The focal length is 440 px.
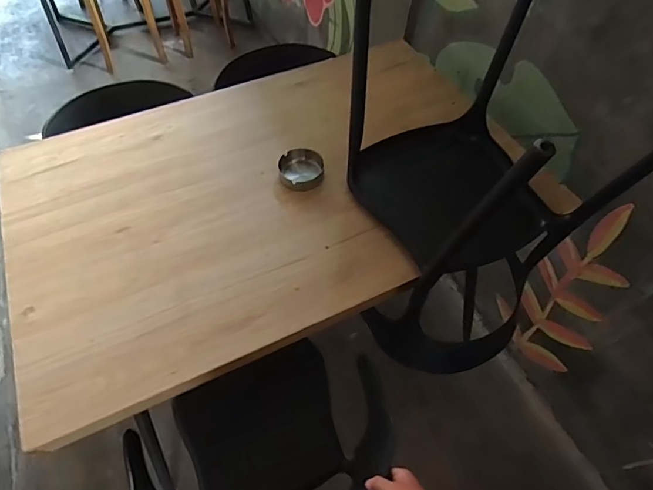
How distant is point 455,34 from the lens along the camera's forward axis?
4.278ft

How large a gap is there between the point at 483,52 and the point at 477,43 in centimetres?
4.0

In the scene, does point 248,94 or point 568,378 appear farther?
point 568,378

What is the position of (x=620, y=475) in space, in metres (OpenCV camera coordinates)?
(0.802, 0.629, 1.219)

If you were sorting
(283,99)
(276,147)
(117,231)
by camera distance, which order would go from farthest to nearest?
(283,99) > (276,147) > (117,231)

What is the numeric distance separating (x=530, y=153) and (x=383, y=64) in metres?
0.87

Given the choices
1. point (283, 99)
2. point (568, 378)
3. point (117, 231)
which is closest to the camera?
point (117, 231)

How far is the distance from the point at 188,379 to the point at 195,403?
0.659 feet

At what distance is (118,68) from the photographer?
2.50 meters

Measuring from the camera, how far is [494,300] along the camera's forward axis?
1.50 meters

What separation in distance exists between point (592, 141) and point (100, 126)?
115.8cm

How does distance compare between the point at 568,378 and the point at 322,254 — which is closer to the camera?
the point at 322,254

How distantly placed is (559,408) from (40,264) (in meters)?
1.45

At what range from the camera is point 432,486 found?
1.31 metres

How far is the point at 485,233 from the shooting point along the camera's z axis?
1.05 meters

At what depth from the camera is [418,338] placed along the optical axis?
95.0cm

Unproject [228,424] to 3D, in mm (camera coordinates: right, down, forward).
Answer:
(-199, 361, 871)

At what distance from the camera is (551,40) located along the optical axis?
1.02 m

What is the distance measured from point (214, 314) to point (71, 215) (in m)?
0.38

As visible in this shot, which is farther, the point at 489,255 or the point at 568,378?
the point at 568,378

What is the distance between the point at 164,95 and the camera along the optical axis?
124.0 cm

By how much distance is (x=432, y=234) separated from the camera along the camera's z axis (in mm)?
1152

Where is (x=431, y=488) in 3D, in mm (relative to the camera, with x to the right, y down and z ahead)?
(312, 728, 1314)
